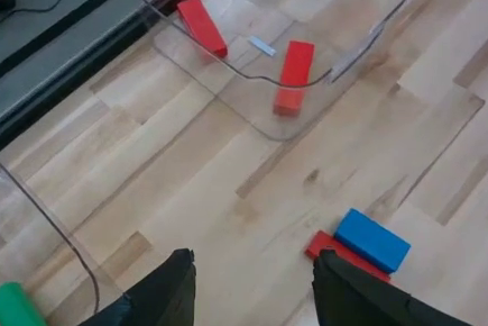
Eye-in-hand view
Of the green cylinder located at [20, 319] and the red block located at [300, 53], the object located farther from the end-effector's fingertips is the red block.
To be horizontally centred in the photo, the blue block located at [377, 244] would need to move left.
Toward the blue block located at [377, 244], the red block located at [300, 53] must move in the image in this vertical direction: down.
